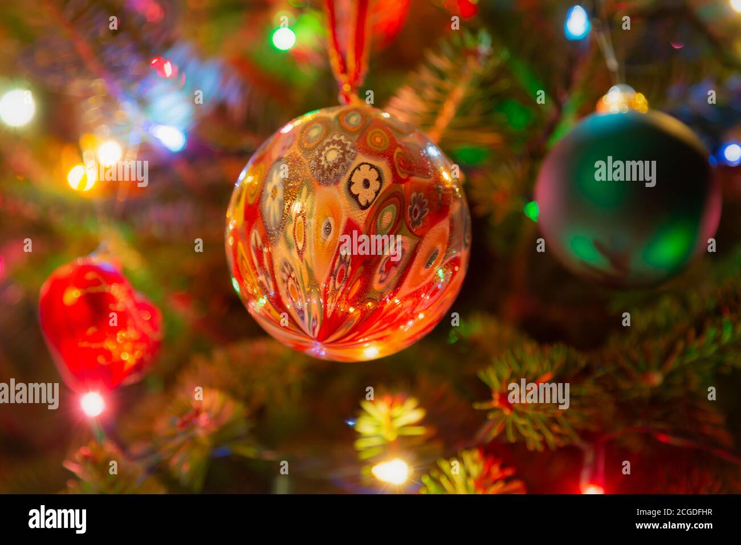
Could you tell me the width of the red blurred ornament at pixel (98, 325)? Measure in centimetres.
4.1

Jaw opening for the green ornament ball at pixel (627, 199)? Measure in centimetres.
5.5

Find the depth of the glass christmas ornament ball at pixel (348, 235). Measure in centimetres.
24.4

